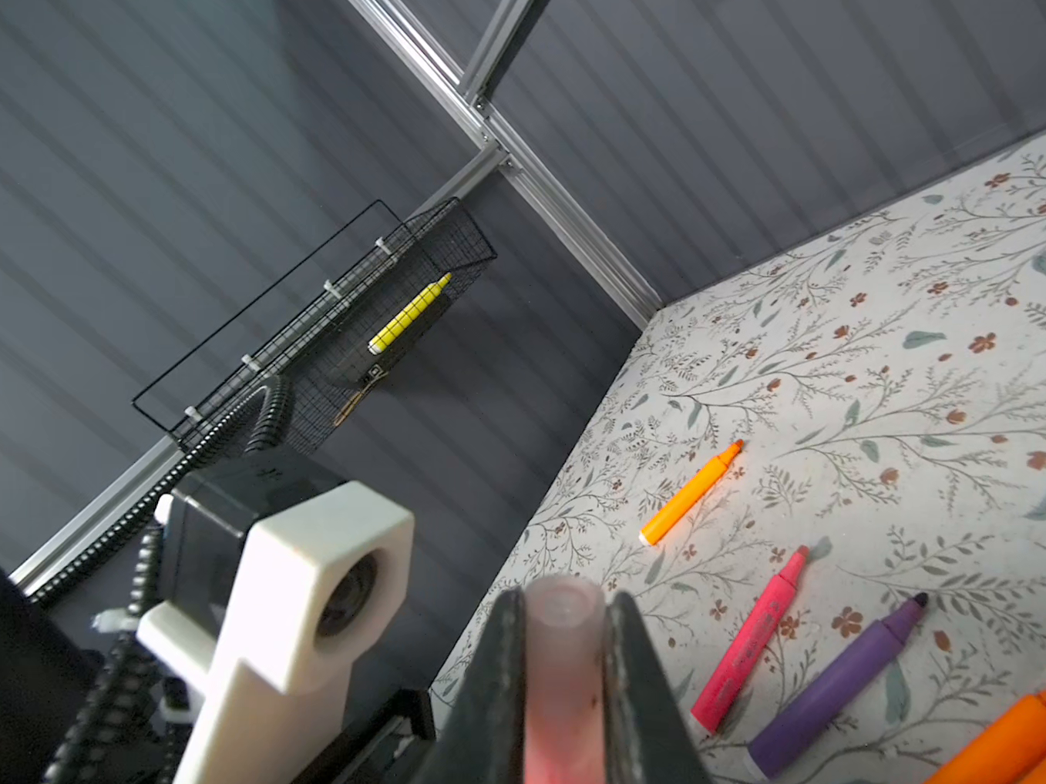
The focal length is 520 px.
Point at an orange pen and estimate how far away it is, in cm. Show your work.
Location: (710, 475)
Opposite edges: (643, 542), (742, 441)
Span in the image = sqrt((742 - 643)^2 + (542 - 441)^2) = 141 px
Physical span ≈ 12.1 cm
Depth = focal length * physical span / span in the image = 520 * 12.1 / 141 = 44.6 cm
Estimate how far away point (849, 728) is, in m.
0.253
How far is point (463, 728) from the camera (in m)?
0.063
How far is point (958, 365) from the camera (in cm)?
35.2
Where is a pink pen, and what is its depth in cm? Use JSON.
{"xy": [725, 683], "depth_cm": 30.5}
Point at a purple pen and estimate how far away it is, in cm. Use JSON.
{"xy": [792, 732], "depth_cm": 26.0}
